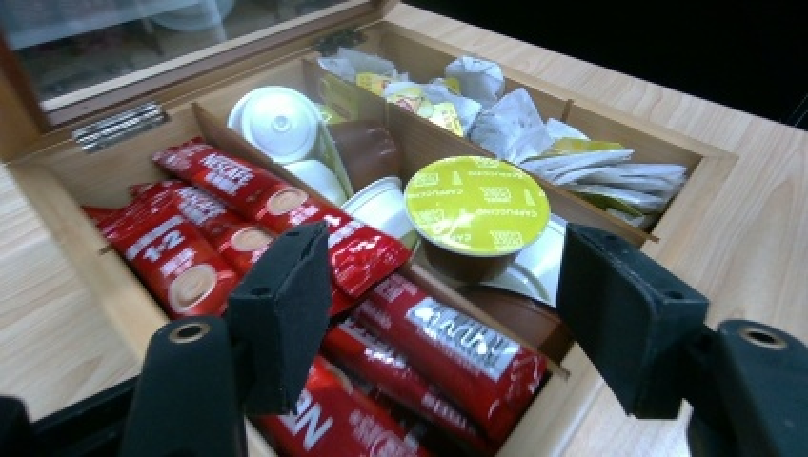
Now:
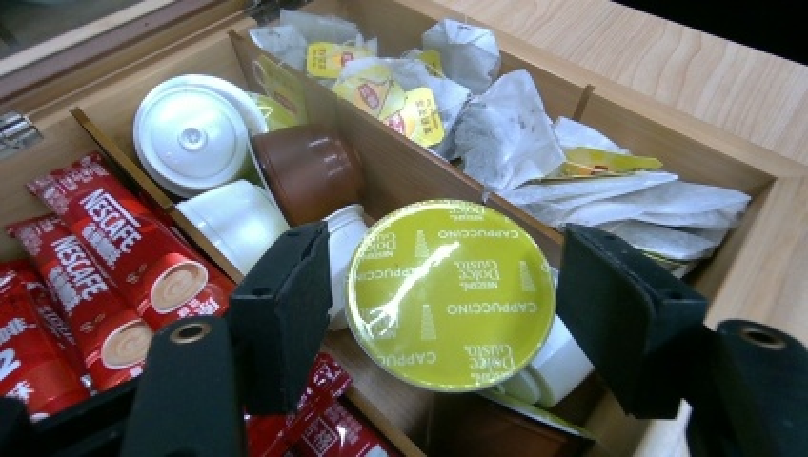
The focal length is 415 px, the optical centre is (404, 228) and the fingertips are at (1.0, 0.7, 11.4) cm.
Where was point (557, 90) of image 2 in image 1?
[547, 103]
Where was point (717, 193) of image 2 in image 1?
[662, 166]
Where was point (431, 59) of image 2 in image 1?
[452, 84]
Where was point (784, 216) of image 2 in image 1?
[708, 177]
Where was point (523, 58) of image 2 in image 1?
[521, 81]
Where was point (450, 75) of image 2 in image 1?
[466, 95]
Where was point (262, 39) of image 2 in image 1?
[326, 65]
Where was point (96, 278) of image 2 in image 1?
[216, 207]
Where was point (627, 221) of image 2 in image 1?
[600, 182]
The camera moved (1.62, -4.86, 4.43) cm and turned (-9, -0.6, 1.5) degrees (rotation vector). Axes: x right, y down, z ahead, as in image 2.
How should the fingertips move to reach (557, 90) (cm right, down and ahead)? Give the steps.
Match in image 1: (547, 103)
Lens distortion: small
Without the rotation = (547, 103) rotated by (9, 0.6, -1.5) degrees = (557, 23)
Shift in y = 23 - 90 = -67 px
Pixels from centre = 23 - 228 = -205 px
Depth = (focal length · move down - pixels from centre · move ahead) / shift = (415 · (-4.86) - (-205) · 4.43) / (-67) = (-2016.9 - (-908.15)) / (-67) = -1108.75 / (-67) = 16.5 cm
Right of the camera = (x - centre x) · depth / focal length = (557 - 404) · 16.5 / 415 = 6.1 cm
Down from the camera = (y - centre y) · depth / focal length = (90 - 228) · 16.5 / 415 = -5.5 cm
From the fingertips = (right, down, depth) - fingertips = (6.1, -5.5, 16.5) - (1.0, 0.7, 11.4) = (5.1, -6.2, 5.1) cm
Between the fingers? no
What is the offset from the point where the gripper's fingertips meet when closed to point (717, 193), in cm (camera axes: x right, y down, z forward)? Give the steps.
Match in image 1: (662, 166)
Lens distortion: small
Without the rotation = (662, 166) rotated by (9, 0.6, -1.5) degrees = (676, 89)
Shift in y = 89 - 193 = -104 px
Pixels from centre = 89 - 228 = -139 px
Depth = (focal length · move down - pixels from centre · move ahead) / shift = (415 · (-4.86) - (-139) · 4.43) / (-104) = (-2016.9 - (-615.77)) / (-104) = -1401.13 / (-104) = 13.5 cm
Right of the camera = (x - centre x) · depth / focal length = (717 - 404) · 13.5 / 415 = 10.2 cm
Down from the camera = (y - centre y) · depth / focal length = (193 - 228) · 13.5 / 415 = -1.1 cm
From the fingertips = (right, down, depth) - fingertips = (10.2, -1.1, 13.5) - (1.0, 0.7, 11.4) = (9.2, -1.8, 2.1) cm
Between the fingers? no
